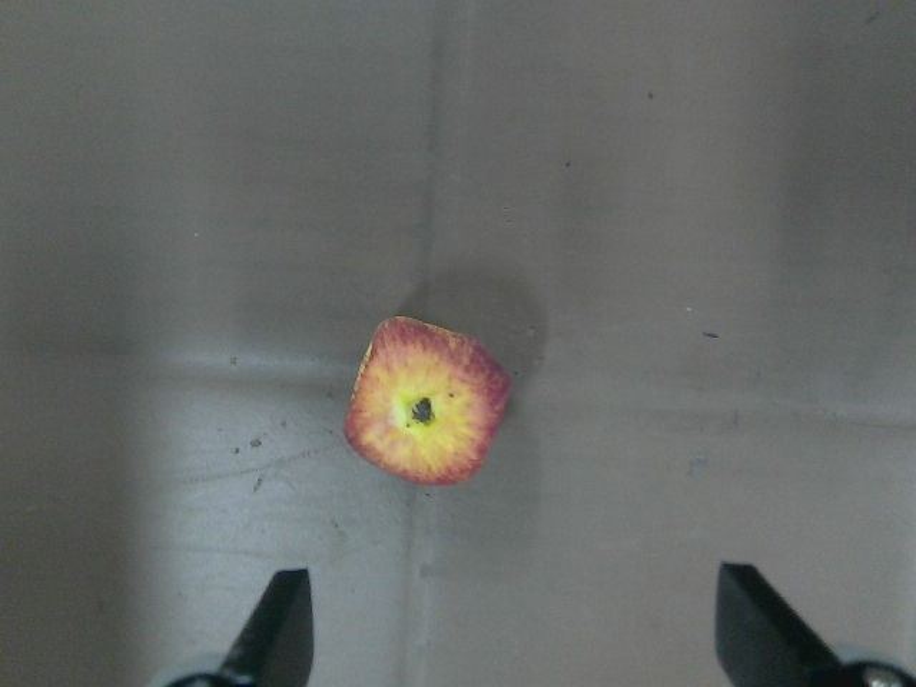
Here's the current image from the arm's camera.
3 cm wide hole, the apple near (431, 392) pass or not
No

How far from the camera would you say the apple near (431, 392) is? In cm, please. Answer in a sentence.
The camera is separated from the apple near (431, 392) by 25 cm.

